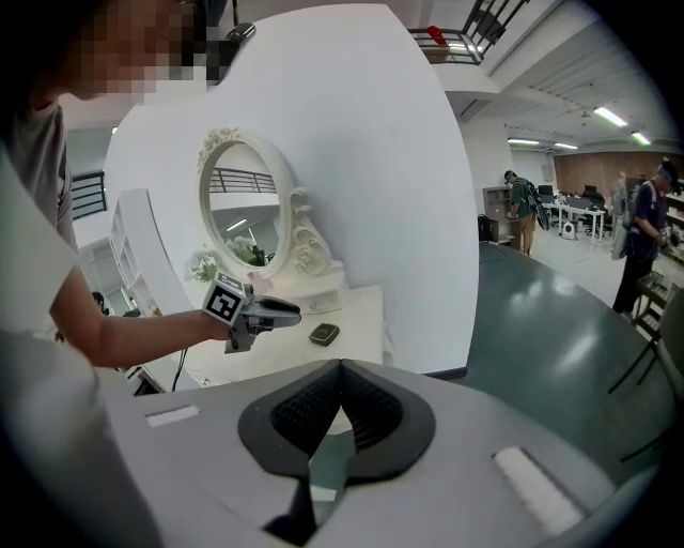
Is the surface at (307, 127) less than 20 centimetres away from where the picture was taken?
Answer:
No
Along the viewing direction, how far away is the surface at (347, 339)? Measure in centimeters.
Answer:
About 41.0 centimetres
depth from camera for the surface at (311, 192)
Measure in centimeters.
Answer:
About 54.6 centimetres
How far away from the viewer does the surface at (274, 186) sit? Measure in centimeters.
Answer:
About 56.2 centimetres
